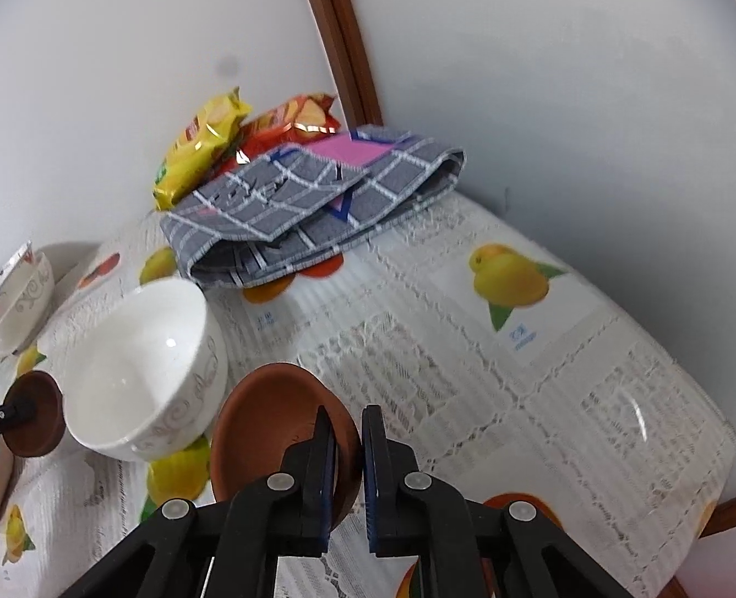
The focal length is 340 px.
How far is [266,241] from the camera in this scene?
0.861ft

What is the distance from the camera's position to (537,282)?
202mm

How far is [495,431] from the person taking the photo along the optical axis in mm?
149

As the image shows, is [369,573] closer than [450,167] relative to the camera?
Yes

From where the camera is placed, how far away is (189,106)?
434 mm

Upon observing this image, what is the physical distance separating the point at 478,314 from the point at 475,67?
31.6cm

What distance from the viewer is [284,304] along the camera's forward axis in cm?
24.2

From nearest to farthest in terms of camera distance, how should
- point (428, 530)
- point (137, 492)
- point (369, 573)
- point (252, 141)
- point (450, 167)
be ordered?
point (428, 530) → point (369, 573) → point (137, 492) → point (450, 167) → point (252, 141)

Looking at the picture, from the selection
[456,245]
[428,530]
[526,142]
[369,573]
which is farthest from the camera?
[526,142]

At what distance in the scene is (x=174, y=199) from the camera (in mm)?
395

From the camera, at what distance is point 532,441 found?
0.140m

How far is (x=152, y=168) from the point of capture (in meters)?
0.454

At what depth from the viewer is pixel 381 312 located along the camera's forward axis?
8.53 inches

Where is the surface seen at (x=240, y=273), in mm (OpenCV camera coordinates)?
(-96, -21, 244)

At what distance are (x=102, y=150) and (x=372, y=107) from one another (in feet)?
1.555

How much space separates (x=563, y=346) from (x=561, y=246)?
245 mm

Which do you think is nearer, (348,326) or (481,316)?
(481,316)

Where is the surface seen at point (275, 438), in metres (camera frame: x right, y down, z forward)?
(-0.034, 0.051, 0.115)

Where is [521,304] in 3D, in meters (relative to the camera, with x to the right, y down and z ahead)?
(0.093, 0.002, 0.193)

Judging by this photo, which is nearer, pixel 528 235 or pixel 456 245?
pixel 456 245

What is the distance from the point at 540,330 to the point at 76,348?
1.410 feet

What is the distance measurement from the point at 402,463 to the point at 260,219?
0.242 meters

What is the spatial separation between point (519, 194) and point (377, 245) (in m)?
0.236
